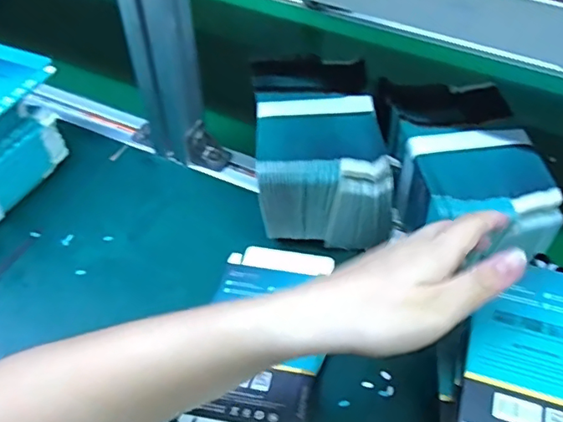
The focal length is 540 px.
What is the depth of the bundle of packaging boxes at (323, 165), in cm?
48.2
